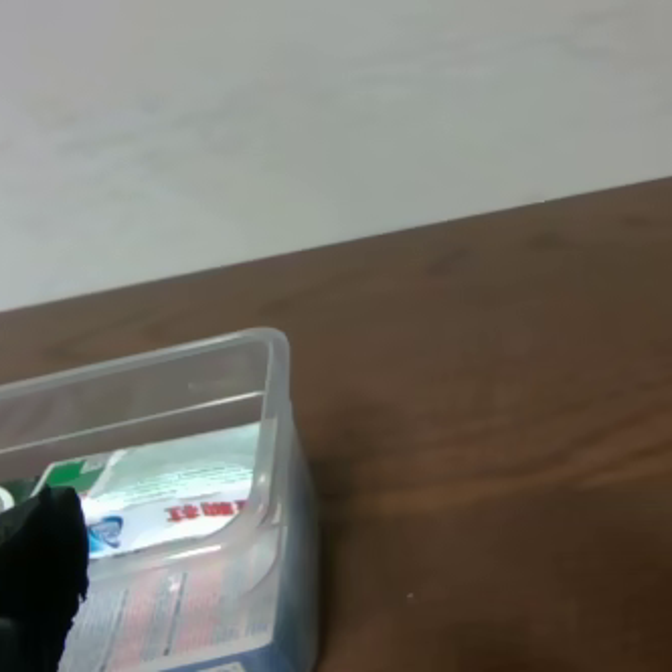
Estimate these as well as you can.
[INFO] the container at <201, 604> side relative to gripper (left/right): Left
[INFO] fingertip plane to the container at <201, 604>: 0.102 meters
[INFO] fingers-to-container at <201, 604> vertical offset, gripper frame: 0.130 meters down
